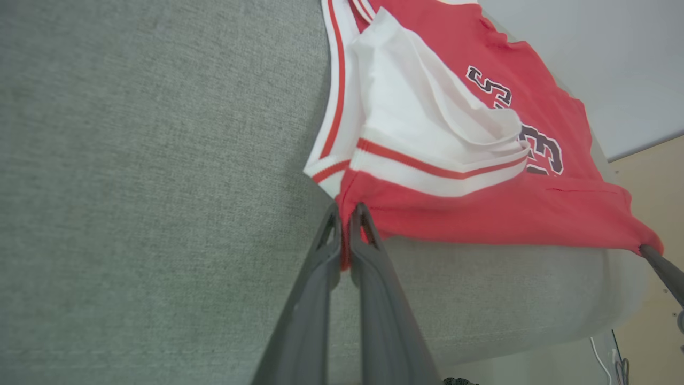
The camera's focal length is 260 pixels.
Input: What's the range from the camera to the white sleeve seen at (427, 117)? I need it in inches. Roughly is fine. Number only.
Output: 6
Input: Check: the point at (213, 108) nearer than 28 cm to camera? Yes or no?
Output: yes
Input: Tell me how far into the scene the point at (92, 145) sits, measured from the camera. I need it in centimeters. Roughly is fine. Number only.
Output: 9
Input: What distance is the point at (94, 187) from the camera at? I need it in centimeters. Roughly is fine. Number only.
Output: 9
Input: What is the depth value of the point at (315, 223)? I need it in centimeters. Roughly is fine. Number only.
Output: 13
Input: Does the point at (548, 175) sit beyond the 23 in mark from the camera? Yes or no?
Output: no
